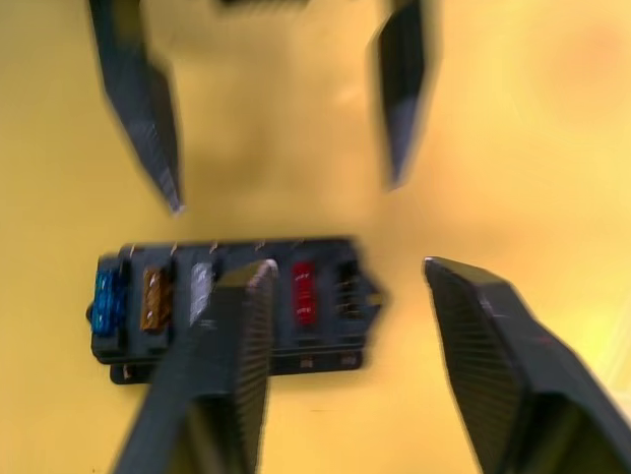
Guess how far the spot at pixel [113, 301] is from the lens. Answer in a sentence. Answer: The camera depth at the spot at pixel [113, 301] is 13.6 cm.
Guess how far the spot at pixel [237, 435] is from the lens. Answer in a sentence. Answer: The camera depth at the spot at pixel [237, 435] is 6.2 cm.
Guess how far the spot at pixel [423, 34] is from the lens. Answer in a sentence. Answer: The camera depth at the spot at pixel [423, 34] is 12.5 cm.
